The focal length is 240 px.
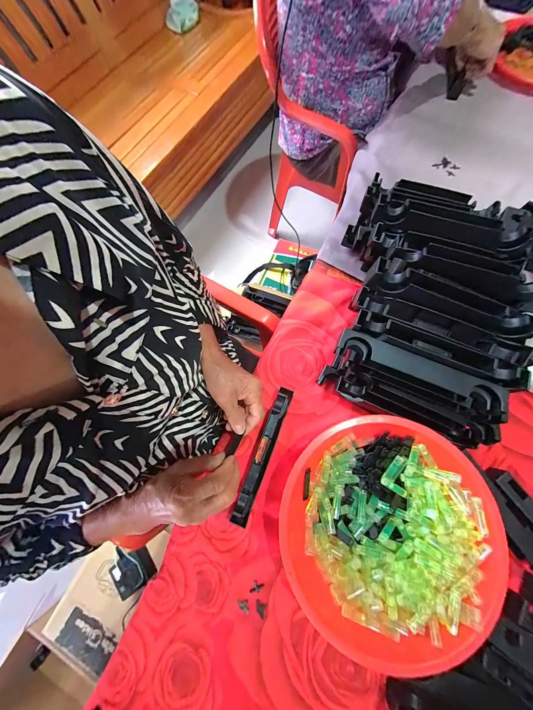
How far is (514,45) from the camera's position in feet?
2.101

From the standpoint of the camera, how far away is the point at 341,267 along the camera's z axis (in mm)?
466

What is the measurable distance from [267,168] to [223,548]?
1.540 meters

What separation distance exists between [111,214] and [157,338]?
0.351ft

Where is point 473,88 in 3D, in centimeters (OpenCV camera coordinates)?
(51.5, -66.5, 60.8)

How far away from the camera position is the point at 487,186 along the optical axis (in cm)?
50.8

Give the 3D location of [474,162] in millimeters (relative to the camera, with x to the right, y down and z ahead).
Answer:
(445, -413, 524)

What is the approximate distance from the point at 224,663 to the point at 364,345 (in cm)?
45.6

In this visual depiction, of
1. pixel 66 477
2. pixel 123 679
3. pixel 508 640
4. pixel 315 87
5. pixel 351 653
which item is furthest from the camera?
pixel 315 87

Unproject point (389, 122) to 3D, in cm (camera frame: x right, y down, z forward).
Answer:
(29.5, -55.7, 58.4)

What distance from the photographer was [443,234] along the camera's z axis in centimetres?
32.3

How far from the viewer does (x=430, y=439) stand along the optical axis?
0.308 metres

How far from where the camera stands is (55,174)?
16.1cm

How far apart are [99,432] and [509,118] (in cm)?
100.9

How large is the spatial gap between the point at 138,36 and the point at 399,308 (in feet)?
5.943

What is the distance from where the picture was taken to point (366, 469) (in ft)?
1.099

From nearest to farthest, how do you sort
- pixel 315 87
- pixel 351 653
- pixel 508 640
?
pixel 351 653 → pixel 508 640 → pixel 315 87

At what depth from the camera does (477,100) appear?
1.954 ft

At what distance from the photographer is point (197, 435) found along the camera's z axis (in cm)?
35.1

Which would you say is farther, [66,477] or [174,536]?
[174,536]

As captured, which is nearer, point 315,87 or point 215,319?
point 215,319

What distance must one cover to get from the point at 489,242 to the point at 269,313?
0.333 meters

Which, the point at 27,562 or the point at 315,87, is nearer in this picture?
the point at 27,562
